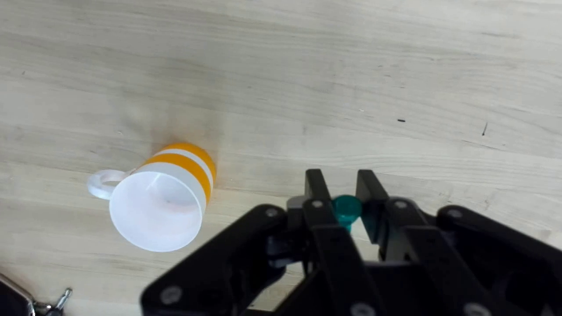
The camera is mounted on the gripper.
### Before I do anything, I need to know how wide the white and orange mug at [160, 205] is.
Side to side, the width of the white and orange mug at [160, 205] is about 9.0 cm.

